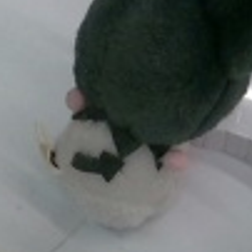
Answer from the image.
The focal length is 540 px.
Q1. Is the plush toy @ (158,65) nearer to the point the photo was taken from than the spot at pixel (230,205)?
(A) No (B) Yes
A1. (B) Yes

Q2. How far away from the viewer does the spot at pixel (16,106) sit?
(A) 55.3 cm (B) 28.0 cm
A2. (B) 28.0 cm

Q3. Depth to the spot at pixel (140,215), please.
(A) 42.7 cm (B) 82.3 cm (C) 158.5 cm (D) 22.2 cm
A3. (D) 22.2 cm

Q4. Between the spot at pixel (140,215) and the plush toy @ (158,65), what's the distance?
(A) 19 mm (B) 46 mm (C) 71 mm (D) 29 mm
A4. (C) 71 mm

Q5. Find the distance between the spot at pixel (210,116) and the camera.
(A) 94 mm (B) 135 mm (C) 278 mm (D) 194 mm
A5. (D) 194 mm

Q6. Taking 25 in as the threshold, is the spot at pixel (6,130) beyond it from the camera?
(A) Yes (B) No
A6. (B) No

